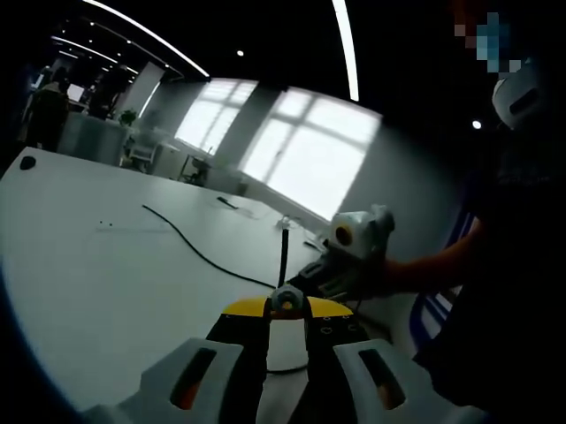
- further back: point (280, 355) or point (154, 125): point (154, 125)
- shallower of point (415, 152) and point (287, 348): point (287, 348)
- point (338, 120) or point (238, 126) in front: point (338, 120)
